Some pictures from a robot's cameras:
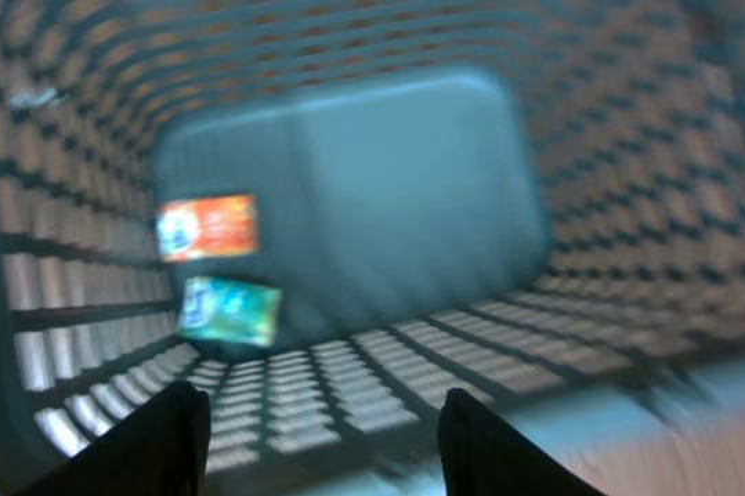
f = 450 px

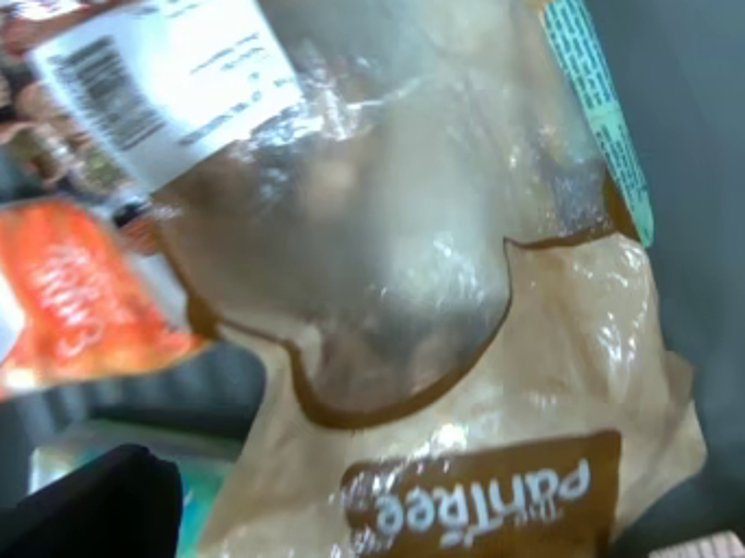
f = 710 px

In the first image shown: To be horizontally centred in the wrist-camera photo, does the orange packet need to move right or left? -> right
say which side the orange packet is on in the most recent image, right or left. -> left
